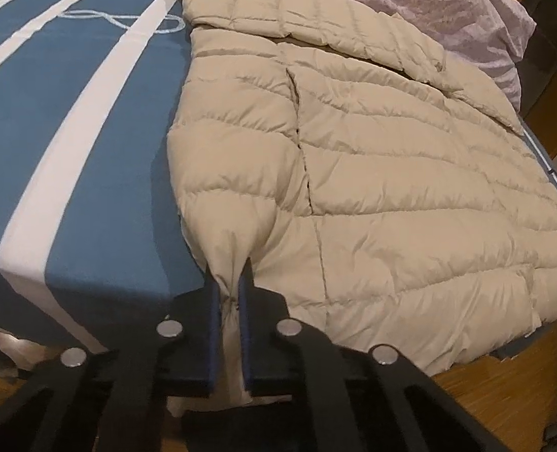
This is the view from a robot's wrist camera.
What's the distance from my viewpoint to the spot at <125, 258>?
about 125 millimetres
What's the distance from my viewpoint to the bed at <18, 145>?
about 131 millimetres
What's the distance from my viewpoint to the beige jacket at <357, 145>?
about 197 millimetres
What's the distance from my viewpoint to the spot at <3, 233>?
about 105 millimetres
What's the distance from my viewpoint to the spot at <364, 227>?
about 159 millimetres
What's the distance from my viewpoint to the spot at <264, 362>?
about 73 millimetres
